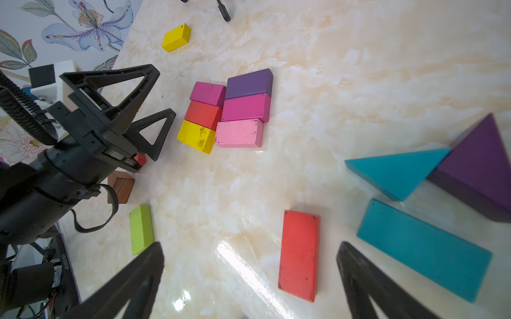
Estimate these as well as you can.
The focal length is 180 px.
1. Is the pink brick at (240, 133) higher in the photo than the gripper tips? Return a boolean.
true
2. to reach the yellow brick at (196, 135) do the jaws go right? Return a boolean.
false
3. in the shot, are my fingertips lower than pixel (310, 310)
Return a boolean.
false
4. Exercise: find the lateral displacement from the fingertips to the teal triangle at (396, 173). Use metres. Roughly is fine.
right by 0.10 m
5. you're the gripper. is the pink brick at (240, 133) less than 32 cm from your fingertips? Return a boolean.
true
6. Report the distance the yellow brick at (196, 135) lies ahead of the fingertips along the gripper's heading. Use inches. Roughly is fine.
7 in
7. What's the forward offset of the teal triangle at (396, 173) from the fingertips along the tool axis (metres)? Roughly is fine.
0.04 m
